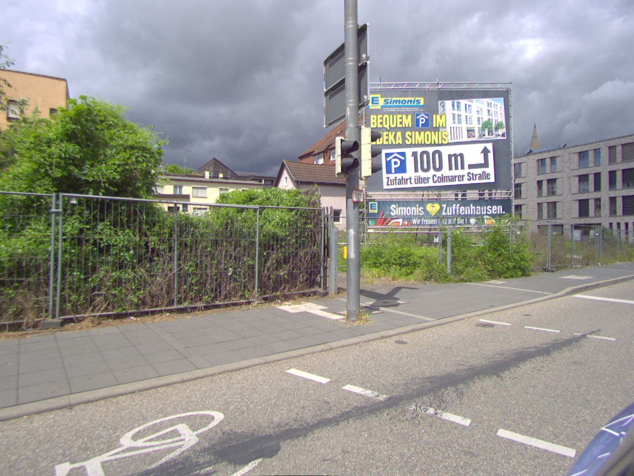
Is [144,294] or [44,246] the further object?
[144,294]

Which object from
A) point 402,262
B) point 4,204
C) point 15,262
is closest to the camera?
point 15,262

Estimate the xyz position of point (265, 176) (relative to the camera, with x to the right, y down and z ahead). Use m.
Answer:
(-8.86, -10.19, 67.18)

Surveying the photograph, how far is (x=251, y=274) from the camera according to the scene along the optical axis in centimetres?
796

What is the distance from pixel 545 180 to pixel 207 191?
5076 cm

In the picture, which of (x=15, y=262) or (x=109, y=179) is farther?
(x=109, y=179)

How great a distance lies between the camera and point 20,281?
5774 mm

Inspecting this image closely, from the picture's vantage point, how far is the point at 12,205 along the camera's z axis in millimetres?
6428

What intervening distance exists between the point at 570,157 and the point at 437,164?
54056 mm

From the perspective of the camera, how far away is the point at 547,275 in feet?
45.8

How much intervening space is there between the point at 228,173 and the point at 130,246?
6383 cm

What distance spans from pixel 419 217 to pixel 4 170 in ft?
44.8

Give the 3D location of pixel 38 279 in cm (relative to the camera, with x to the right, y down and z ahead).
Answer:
(-413, 60, 565)

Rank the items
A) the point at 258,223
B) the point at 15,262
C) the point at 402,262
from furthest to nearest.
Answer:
the point at 402,262 → the point at 258,223 → the point at 15,262

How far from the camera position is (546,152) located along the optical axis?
62.0m

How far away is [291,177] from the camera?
92.5 ft

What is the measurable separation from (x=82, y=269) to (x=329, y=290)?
509 cm

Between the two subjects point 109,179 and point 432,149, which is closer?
point 109,179

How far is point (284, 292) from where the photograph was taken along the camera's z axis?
333 inches

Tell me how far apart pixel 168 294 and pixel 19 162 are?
11.2ft

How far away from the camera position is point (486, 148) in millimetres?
16369

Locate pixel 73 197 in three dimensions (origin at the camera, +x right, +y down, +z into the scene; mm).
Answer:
(-3741, -591, 5856)

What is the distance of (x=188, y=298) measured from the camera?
279 inches
